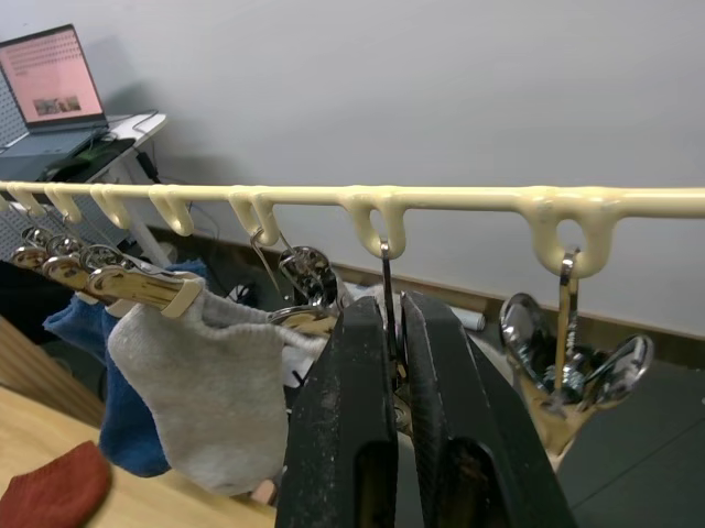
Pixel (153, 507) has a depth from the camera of 31.1 cm.
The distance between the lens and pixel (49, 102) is 111.7 cm.
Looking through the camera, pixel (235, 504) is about 30.3 cm away.
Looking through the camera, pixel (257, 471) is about 28.4 cm away.
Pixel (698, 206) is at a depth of 8.7 cm.
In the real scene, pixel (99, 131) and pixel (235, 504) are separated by 104.5 cm, point to point.
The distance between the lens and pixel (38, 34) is 102.4 cm.
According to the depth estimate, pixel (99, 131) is 104.9 cm from the camera.
